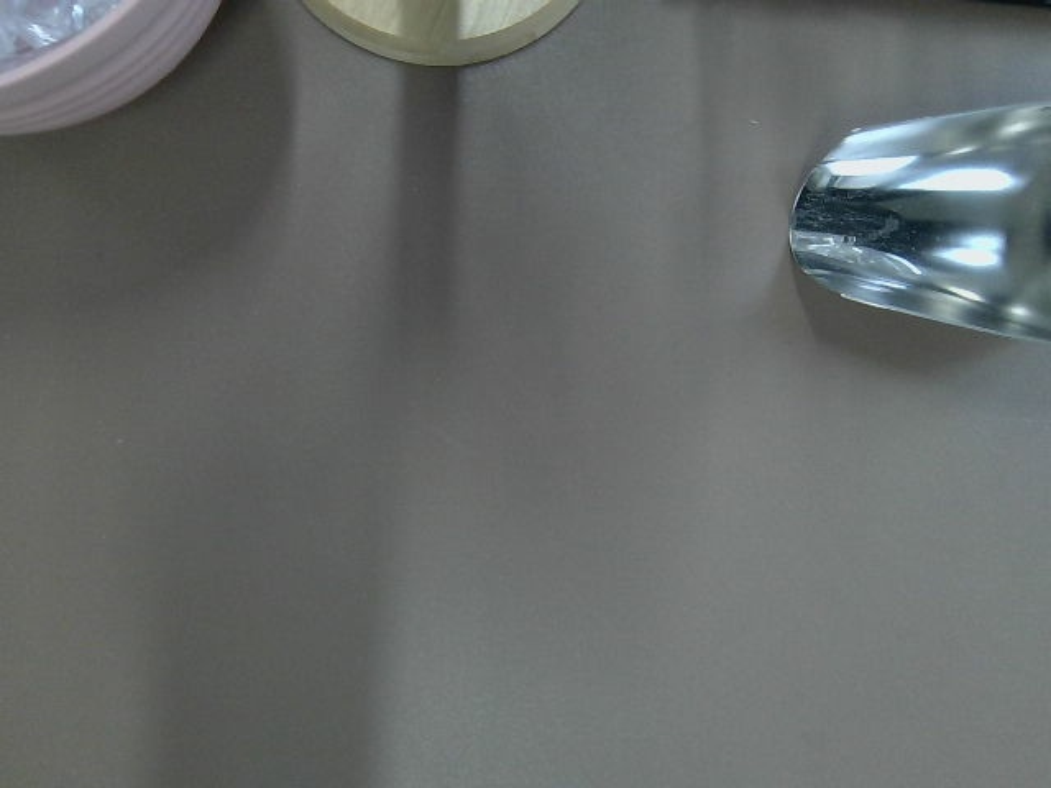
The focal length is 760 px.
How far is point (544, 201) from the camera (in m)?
0.319
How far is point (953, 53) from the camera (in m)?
0.333
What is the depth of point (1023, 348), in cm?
32.6
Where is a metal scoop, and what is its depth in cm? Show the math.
Position in the image: (936, 230)
Endpoints: (920, 119), (920, 316)
Span in pixels = 316 - 119 = 197 px
Real span ≈ 8.0 cm
Distance from the camera = focal length · real span / span in pixels = 760 · 8.0 / 197 = 30.9 cm
